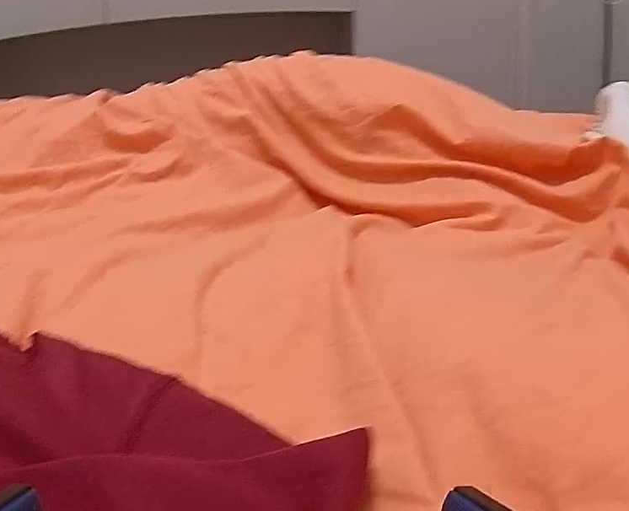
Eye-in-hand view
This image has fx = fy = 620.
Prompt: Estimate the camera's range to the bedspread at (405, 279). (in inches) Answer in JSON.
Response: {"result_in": 17.2}

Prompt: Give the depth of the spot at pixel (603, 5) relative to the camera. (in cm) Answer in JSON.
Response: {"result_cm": 158.2}

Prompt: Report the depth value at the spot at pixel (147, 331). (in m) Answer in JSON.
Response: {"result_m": 0.403}

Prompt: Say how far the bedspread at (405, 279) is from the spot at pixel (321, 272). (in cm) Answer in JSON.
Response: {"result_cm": 6.3}

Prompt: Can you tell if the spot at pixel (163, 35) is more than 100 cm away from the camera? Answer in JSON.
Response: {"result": true}

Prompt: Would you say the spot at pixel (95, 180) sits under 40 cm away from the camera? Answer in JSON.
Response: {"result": false}

